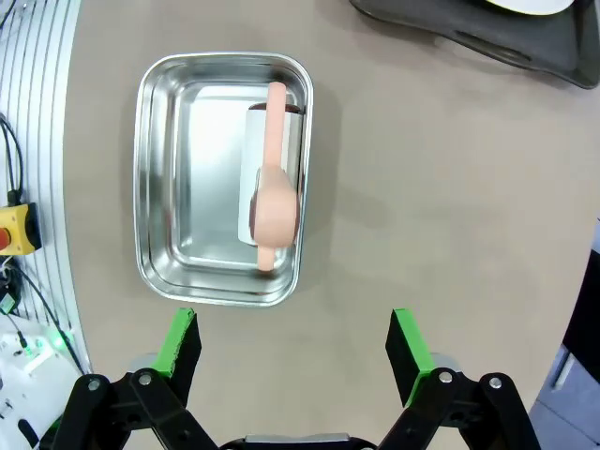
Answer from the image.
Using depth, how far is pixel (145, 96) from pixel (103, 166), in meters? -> Looks like 0.104 meters.
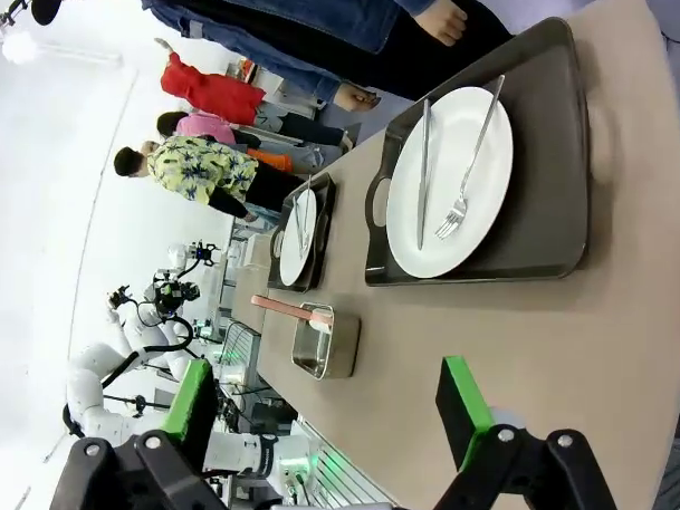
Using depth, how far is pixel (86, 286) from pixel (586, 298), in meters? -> Looks like 4.592 meters.
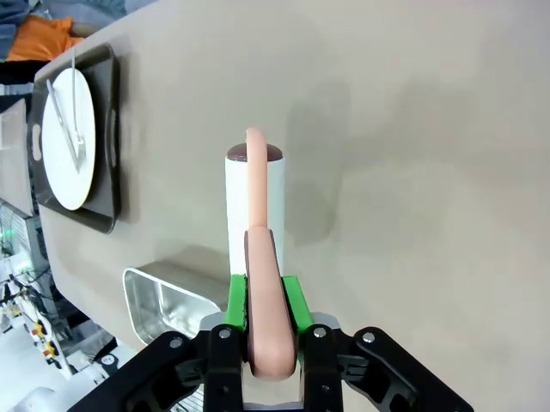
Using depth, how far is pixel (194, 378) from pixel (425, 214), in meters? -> Looks like 0.214 meters.
